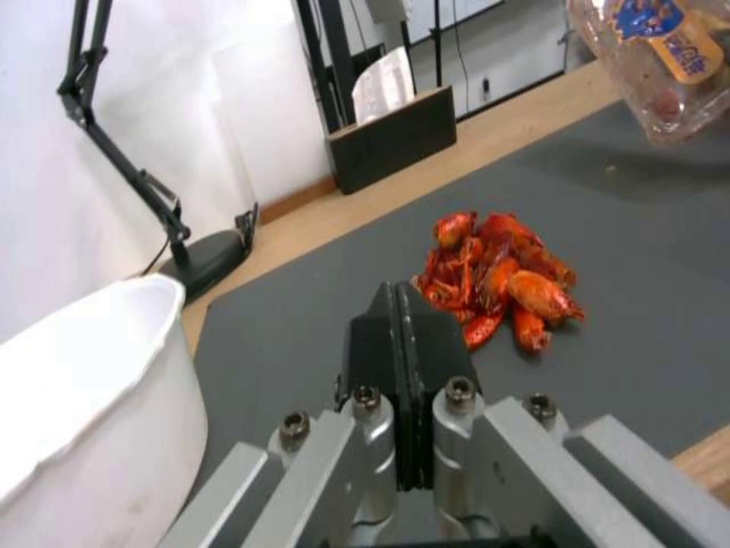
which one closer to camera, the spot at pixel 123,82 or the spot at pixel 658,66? The spot at pixel 658,66, it seems.
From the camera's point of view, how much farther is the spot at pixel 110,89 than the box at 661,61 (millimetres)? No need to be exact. Something like 282 millimetres.
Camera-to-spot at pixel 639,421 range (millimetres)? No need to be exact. Somewhere near 190 millimetres.
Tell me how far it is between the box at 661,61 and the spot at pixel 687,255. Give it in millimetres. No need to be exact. Straight line: 168 millimetres.
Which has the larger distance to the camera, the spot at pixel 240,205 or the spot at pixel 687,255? The spot at pixel 240,205 is farther.
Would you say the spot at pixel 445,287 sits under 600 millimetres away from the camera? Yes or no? Yes
